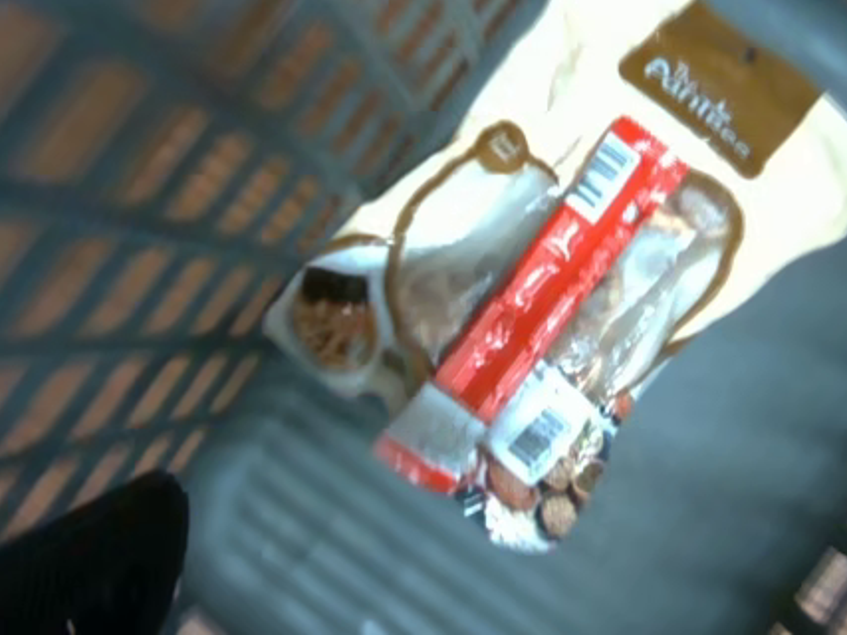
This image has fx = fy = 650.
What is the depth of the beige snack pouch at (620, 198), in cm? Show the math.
True size ≈ 21.2 cm
Edge pixels: (410, 432), (759, 46)
Size in pixels = sqrt((759 - 410)^2 + (432 - 46)^2) = 520 px
Depth = focal length * true size / size in pixels = 650 * 21.2 / 520 = 26.5 cm
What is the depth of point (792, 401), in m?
0.271
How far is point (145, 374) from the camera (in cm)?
19.8
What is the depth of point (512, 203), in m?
0.260
